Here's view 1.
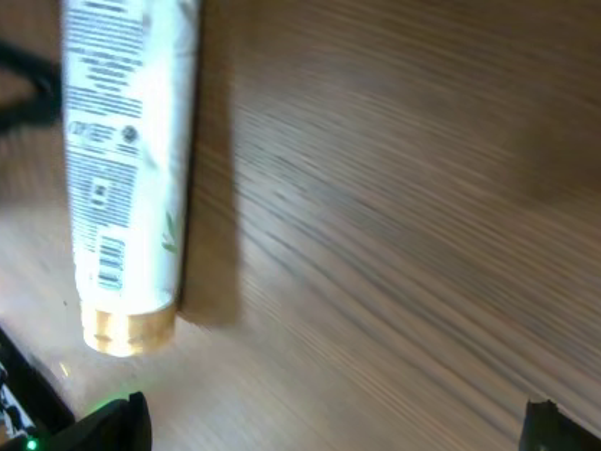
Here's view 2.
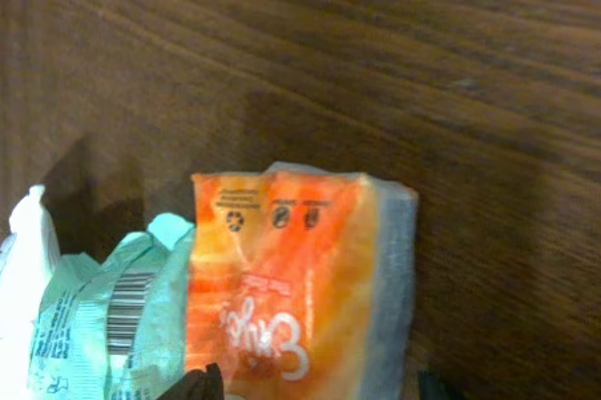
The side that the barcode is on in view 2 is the left.
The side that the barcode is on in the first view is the left.
